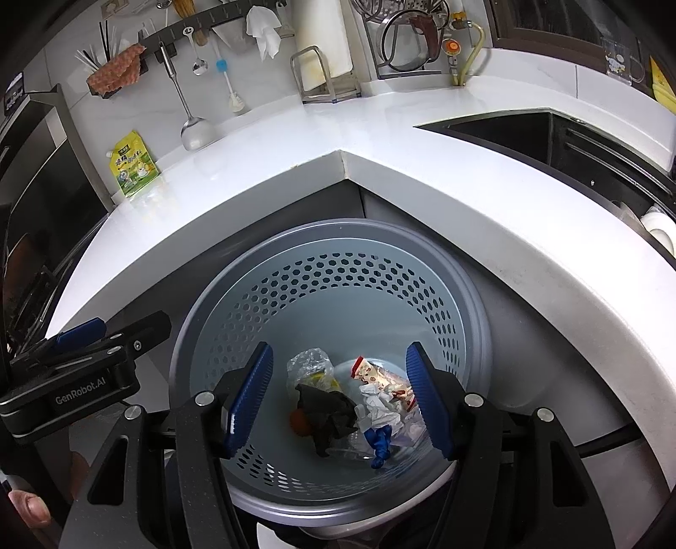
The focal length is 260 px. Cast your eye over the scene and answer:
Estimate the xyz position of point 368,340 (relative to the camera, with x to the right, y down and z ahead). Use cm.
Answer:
(4.2, 7.6, 37.6)

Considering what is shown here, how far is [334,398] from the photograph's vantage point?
1.075ft

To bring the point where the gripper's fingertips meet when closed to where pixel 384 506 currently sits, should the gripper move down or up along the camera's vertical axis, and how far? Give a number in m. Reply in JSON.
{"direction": "down", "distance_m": 0.080}

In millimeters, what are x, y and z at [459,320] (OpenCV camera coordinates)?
(91, 24, 181)

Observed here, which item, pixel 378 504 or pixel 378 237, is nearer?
pixel 378 504

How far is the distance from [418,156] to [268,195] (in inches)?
5.75

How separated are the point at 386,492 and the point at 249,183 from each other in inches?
10.77

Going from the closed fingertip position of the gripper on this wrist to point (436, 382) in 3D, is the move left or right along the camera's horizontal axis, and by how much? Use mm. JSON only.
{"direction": "right", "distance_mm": 34}

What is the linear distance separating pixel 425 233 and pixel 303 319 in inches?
7.76

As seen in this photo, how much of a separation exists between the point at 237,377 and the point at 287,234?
0.205 metres

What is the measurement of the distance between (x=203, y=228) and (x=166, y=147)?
2.020 ft

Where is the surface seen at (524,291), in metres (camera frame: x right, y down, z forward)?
(0.106, 0.002, 0.122)

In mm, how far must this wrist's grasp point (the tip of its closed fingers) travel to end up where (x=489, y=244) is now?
106

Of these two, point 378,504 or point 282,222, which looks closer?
point 378,504

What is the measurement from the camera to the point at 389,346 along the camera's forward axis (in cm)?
36.1

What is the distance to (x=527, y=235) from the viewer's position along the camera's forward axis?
0.349 ft

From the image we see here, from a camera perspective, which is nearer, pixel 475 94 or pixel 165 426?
pixel 165 426

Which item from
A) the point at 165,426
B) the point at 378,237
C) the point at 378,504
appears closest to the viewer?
the point at 165,426

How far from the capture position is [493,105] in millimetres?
320

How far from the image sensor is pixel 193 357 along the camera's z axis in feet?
0.722

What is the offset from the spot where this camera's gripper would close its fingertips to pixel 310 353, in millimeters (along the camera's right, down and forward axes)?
(-44, 59, 246)

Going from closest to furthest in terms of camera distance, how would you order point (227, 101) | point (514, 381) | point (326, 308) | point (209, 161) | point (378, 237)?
point (514, 381) < point (378, 237) < point (326, 308) < point (209, 161) < point (227, 101)

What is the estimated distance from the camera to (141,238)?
0.783 feet

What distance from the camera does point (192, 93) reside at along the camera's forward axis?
0.492 m

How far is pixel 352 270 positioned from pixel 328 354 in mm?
157

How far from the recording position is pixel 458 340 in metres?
0.184

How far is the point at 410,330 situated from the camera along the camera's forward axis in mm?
302
